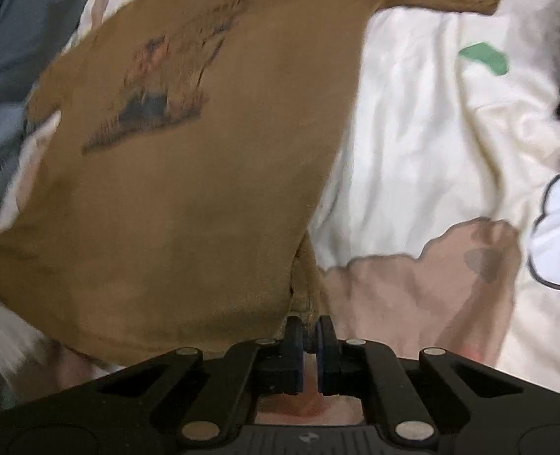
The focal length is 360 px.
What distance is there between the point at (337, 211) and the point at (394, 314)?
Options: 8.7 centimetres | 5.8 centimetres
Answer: 8.7 centimetres
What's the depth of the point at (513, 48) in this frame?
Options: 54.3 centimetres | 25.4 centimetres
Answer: 25.4 centimetres
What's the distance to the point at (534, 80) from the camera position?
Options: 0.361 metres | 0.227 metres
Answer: 0.227 metres
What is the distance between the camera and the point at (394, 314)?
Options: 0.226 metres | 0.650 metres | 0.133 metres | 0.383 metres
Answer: 0.226 metres
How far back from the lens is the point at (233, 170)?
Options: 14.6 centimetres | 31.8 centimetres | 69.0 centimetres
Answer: 31.8 centimetres
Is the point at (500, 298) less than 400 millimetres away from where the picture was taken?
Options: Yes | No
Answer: Yes
